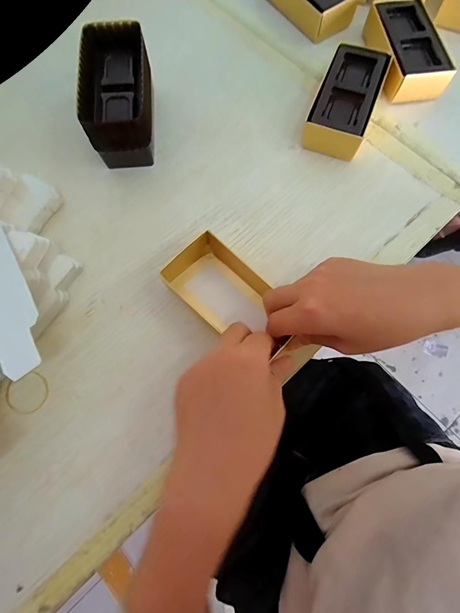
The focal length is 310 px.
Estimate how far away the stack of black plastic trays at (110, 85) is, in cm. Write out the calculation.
Edges: (113, 21), (116, 168)
True span ≈ 14.6 cm
Span in the image = √((116 - 113)² + (168 - 21)²) = 147 px
Depth = focal length × true span / span in the image = 310 × 14.6 / 147 = 30.8 cm
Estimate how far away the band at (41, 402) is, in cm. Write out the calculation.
Edges: (4, 393), (49, 393)
True span ≈ 3.7 cm
Span in the image = 49 - 4 = 45 px
Depth = focal length × true span / span in the image = 310 × 3.7 / 45 = 25.5 cm
